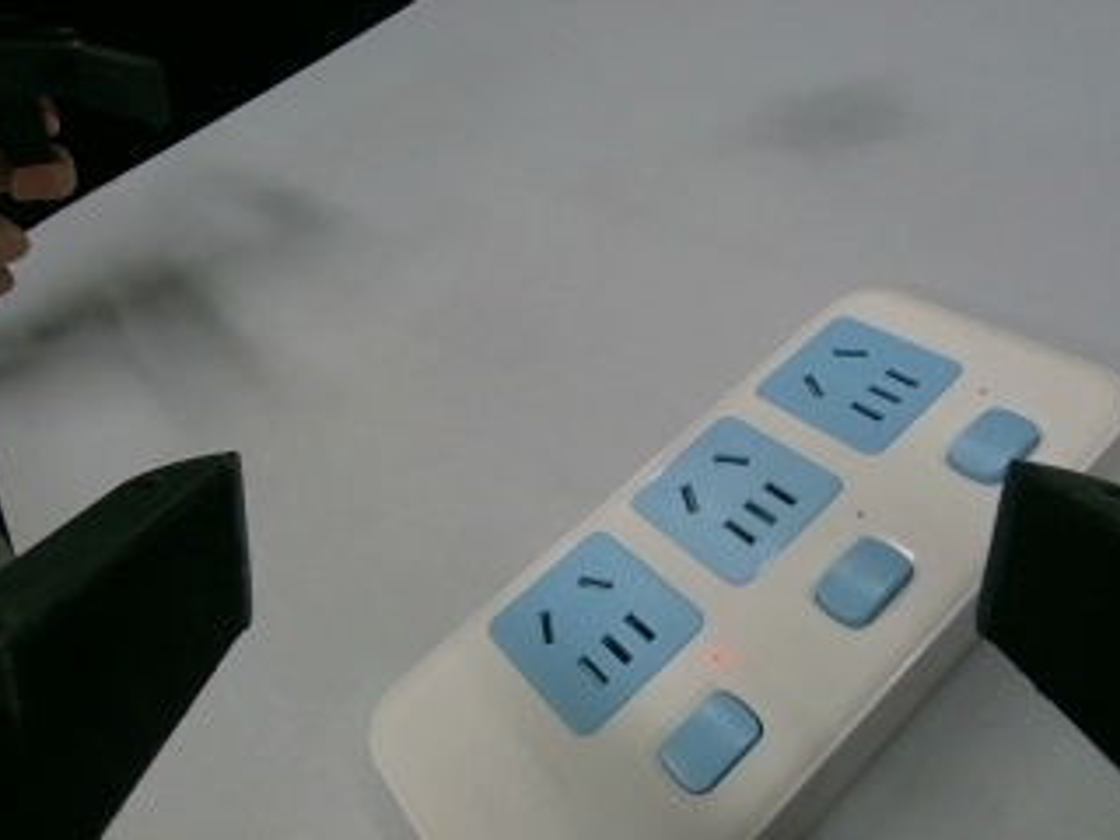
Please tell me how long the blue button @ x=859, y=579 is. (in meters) 0.018m.
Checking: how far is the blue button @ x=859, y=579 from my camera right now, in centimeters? 14.4cm.
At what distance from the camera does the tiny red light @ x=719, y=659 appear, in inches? 5.6in.
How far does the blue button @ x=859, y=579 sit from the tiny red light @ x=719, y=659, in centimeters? 3.1cm.
